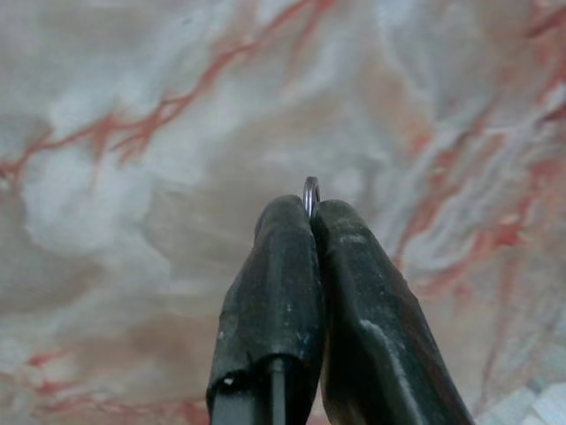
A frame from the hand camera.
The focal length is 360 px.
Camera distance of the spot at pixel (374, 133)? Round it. About 0.23 meters.
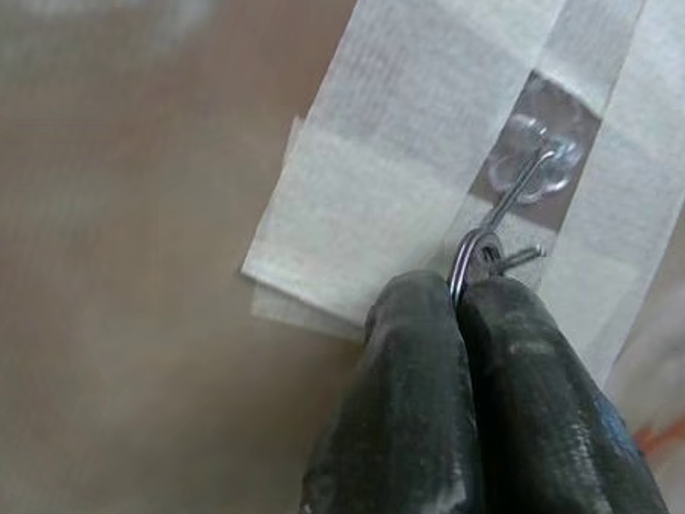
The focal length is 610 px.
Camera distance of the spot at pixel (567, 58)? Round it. About 0.11 meters.
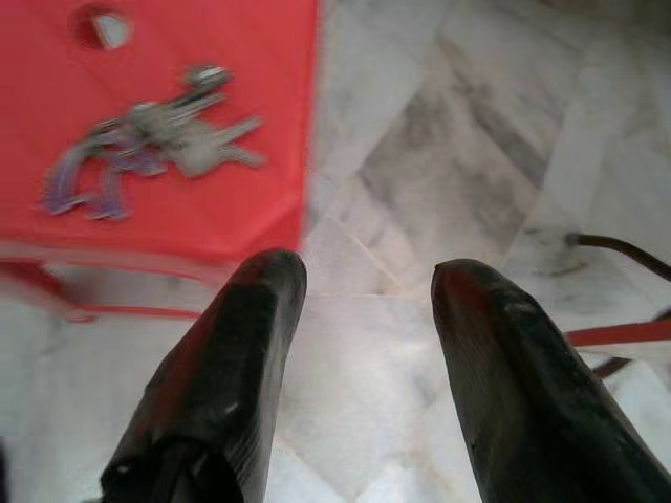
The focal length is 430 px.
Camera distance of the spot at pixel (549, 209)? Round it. About 0.83 meters.
